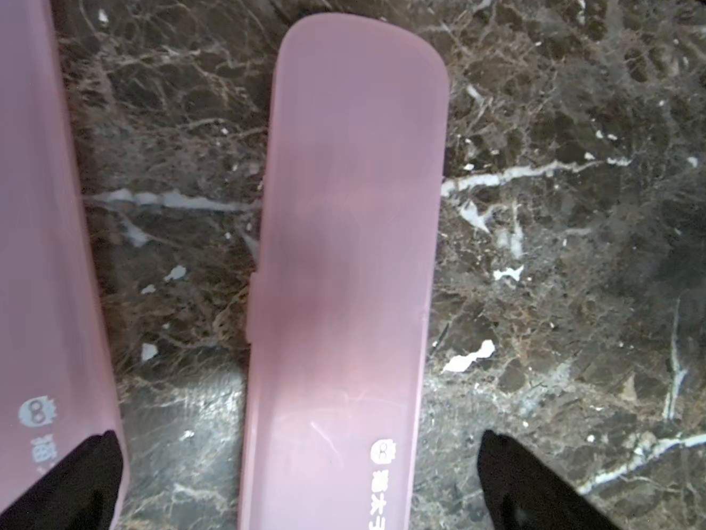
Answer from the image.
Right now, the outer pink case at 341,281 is 0.074 meters from the gripper tips.
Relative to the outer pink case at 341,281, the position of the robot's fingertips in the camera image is lower.
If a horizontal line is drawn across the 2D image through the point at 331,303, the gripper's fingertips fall below it.
